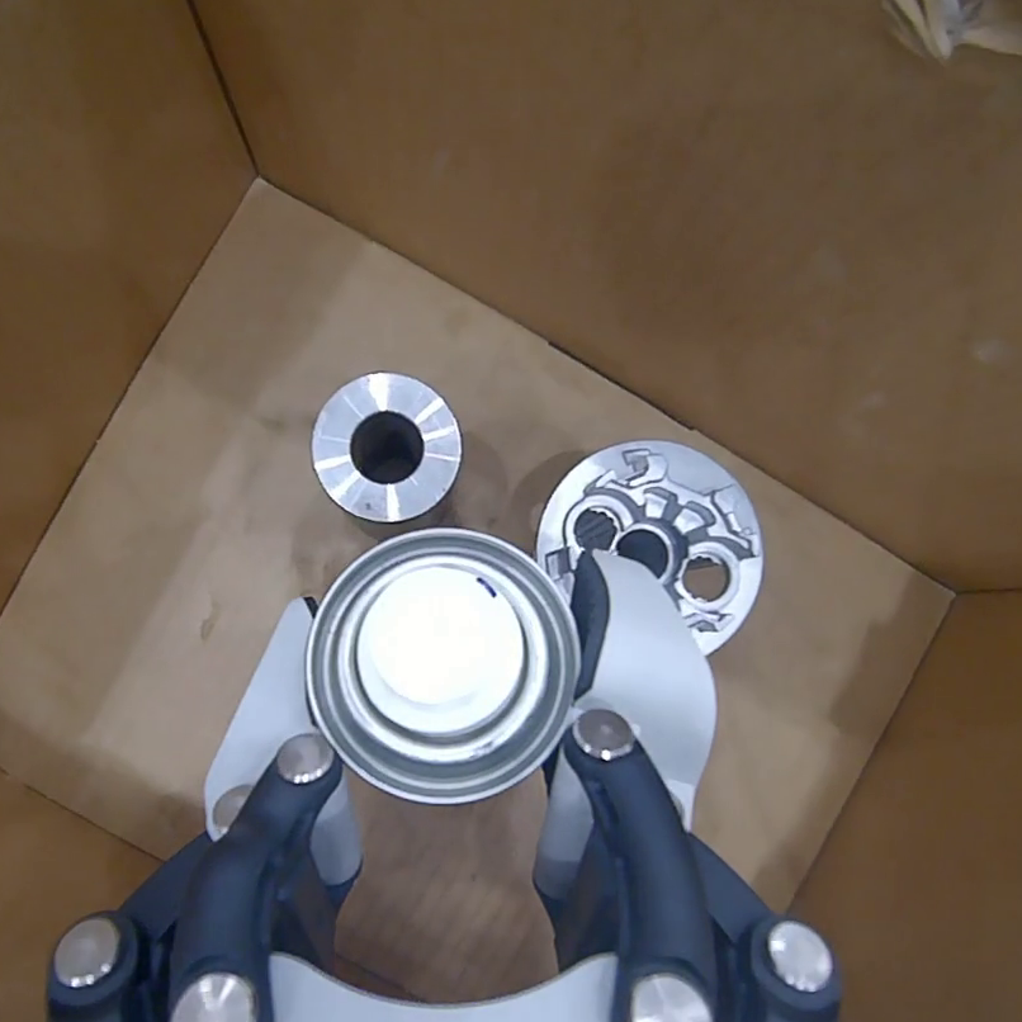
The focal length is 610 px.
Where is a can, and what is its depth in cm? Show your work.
Position in the image: (443, 715)
Endpoints: (412, 799), (470, 532)
Span in the image = sqrt((470 - 412)^2 + (799 - 532)^2) = 273 px
Real span ≈ 4.0 cm
Distance = focal length * real span / span in the image = 610 * 4.0 / 273 = 8.9 cm
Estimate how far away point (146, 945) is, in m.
0.070
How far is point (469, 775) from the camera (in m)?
0.087
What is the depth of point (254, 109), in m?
0.167
